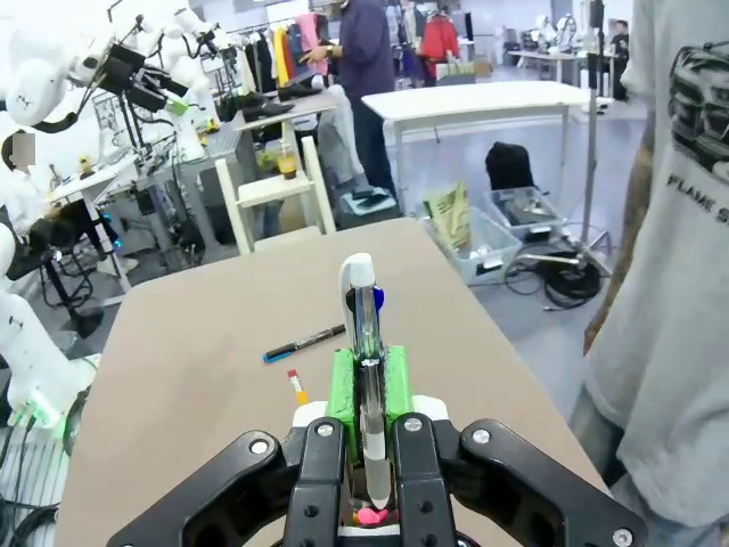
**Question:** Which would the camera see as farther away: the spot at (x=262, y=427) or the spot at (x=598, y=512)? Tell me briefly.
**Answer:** The spot at (x=262, y=427) is the farther one.

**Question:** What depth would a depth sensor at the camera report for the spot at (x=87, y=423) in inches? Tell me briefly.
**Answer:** I'd say 18.0 inches.

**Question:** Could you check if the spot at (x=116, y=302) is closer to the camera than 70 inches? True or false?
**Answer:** false

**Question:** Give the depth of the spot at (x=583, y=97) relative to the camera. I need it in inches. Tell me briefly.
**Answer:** Approximately 69.2 inches.

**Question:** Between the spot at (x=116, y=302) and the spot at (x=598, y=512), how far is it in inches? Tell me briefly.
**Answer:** My estimate is 112.2 inches.

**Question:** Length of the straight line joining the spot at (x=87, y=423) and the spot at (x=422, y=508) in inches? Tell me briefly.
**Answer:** Close to 22.4 inches.

